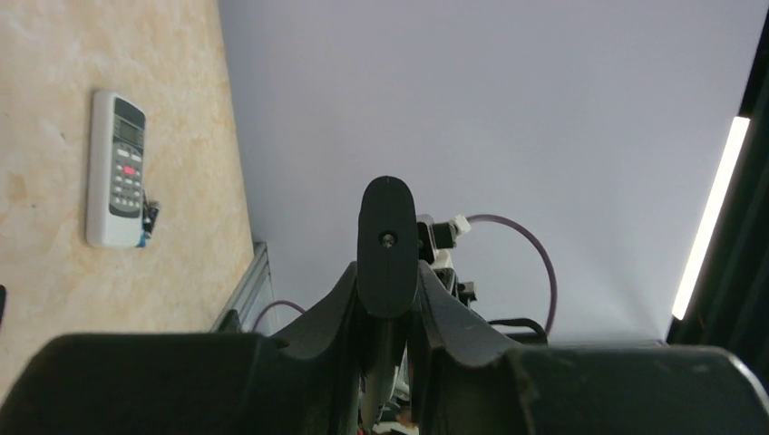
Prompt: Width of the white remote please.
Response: roughly 4.5 cm

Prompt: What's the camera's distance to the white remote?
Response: It's 33.1 cm away.

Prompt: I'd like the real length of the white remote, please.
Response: About 13.1 cm, I think.

